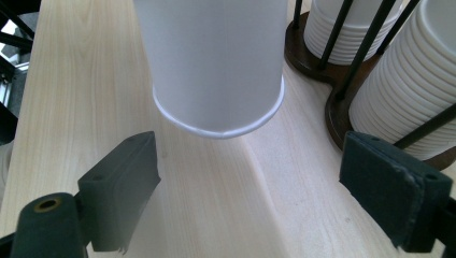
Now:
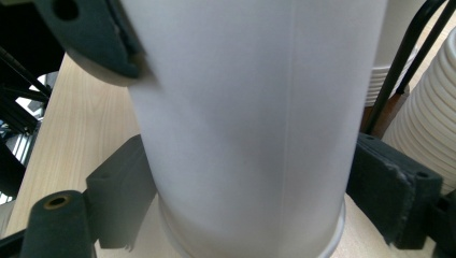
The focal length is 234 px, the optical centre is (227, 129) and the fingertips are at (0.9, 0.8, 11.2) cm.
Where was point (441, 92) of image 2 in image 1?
[411, 58]
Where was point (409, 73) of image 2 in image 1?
[390, 34]
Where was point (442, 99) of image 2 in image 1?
[412, 65]
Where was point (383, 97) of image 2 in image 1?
[359, 58]
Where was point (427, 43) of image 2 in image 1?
[411, 4]
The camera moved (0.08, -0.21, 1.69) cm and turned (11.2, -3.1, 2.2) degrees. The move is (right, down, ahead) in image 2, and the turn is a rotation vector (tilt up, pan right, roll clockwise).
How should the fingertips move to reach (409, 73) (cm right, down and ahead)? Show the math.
Match in image 1: (390, 34)
Lens distortion: small
With the camera's turn undone = (390, 34) rotated by (-11.2, 3.1, -2.2) degrees = (396, 75)
Shift in x = 396 − 409 = -13 px
Pixels from centre = 396 − 227 = 169 px
Depth = (focal length × move right − pixels from centre × move ahead) / shift = (234 × 0.08 − 169 × 1.69) / (-13) = (18.72 − 285.61) / (-13) = -266.89 / (-13) = 20.5 cm
Right of the camera ≈ 16.1 cm
Down from the camera ≈ -4.9 cm
From the fingertips = (right, down, depth) − fingertips = (16.1, -4.9, 20.5) − (0.9, 0.8, 11.2) = (15.2, -5.7, 9.3) cm
Is that point where the fingertips would close? no
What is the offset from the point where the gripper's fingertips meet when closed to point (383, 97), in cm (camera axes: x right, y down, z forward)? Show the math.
Match in image 1: (359, 58)
Lens distortion: small
With the camera's turn undone = (359, 58) rotated by (-11.2, 3.1, -2.2) degrees = (368, 99)
Shift in x = 368 − 383 = -15 px
Pixels from centre = 368 − 227 = 141 px
Depth = (focal length × move right − pixels from centre × move ahead) / shift = (234 × 0.08 − 141 × 1.69) / (-15) = (18.72 − 238.29) / (-15) = -219.57 / (-15) = 14.6 cm
Right of the camera = (x − centre x) × depth / focal length = (383 − 227) × 14.6 / 234 = 9.7 cm
Down from the camera = (y − centre y) × depth / focal length = (97 − 129) × 14.6 / 234 = -2.0 cm
From the fingertips = (right, down, depth) − fingertips = (9.7, -2.0, 14.6) − (0.9, 0.8, 11.2) = (8.8, -2.8, 3.4) cm
Is that point where the fingertips would close? no
